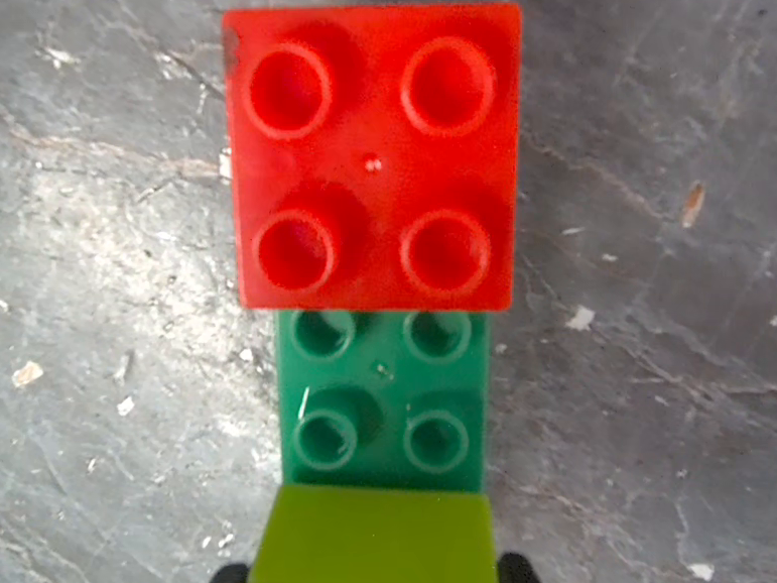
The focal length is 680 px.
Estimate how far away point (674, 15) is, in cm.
10.4
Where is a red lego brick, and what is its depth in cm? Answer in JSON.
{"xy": [371, 95], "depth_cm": 7.0}
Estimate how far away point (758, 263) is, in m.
0.11
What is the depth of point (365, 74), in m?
0.07
